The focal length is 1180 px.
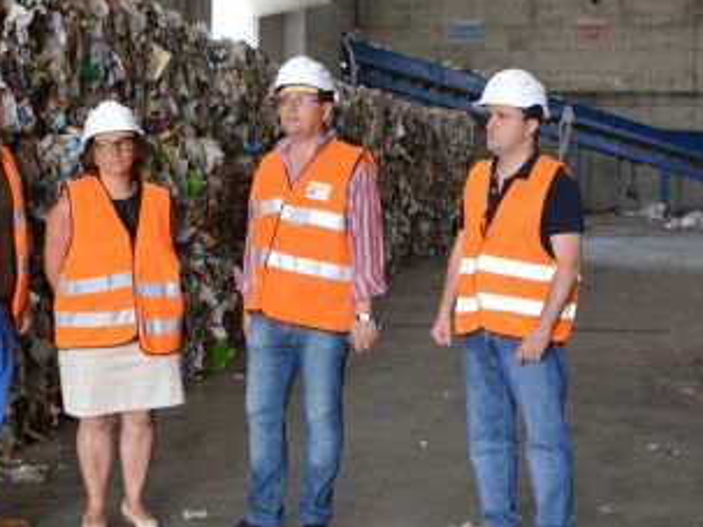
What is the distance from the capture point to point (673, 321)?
10860 mm

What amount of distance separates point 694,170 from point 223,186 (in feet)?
75.6

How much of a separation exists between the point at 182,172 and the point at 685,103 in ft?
83.9

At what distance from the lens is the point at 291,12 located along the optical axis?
2571 cm

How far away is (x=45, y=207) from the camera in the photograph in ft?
21.0

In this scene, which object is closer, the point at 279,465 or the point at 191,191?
the point at 279,465

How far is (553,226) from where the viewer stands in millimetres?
4073

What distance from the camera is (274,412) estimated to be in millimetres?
4509

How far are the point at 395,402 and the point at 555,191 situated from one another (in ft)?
11.2

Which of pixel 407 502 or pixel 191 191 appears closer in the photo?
pixel 407 502

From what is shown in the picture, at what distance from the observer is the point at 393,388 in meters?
7.75

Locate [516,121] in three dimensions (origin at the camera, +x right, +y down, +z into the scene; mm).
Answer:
(584, -498, 4185)

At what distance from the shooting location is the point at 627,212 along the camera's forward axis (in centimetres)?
3174

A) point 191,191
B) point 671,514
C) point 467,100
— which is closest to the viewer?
point 671,514

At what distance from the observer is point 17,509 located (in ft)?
16.8

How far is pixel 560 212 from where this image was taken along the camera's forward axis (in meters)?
4.07

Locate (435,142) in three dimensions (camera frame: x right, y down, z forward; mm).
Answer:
(1287, -1835, 18160)

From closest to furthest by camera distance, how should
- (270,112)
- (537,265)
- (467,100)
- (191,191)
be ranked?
(537,265), (191,191), (270,112), (467,100)

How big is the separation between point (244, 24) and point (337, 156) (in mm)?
20415

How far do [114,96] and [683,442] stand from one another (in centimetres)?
384

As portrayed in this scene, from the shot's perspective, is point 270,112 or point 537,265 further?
point 270,112

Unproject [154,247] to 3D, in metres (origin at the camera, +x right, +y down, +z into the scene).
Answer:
(-0.76, -0.06, 4.62)

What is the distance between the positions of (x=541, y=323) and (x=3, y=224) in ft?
6.66
